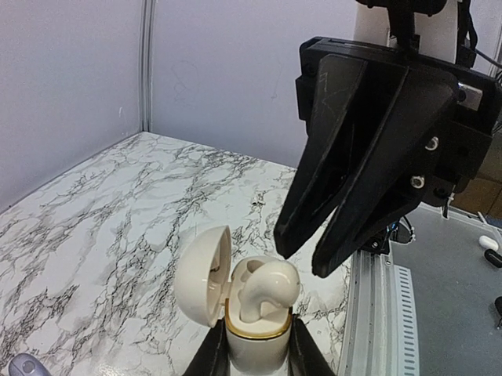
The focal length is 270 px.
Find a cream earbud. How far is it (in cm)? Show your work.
Pixel: (272, 283)
Endpoints: (240, 300), (298, 276)
Size in the image = √((298 − 240)² + (300 − 276)²) = 63 px
True size ≈ 1.9 cm
Depth = focal length × true size ÷ size in the image = 270 × 1.9 ÷ 63 = 8.1 cm
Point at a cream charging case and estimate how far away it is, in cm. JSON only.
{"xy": [205, 290], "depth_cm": 7.1}
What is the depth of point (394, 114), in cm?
7.6
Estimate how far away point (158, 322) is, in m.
0.306
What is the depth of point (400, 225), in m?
0.562
